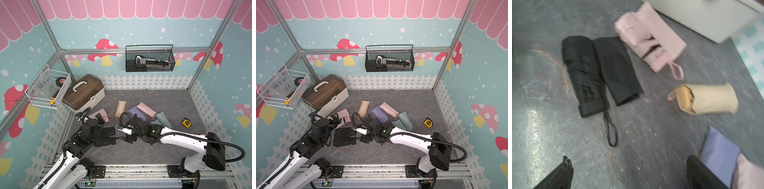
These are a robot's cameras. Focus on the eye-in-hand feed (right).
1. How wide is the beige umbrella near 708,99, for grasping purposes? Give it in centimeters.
About 7.1 cm.
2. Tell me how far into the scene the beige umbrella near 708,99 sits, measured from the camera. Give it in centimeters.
It's 30.0 cm away.
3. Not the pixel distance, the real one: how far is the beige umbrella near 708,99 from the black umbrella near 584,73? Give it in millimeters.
About 296 mm apart.
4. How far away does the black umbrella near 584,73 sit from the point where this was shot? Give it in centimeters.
The depth is 24.2 cm.
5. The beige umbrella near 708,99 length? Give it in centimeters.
Around 19.0 cm, longest side.
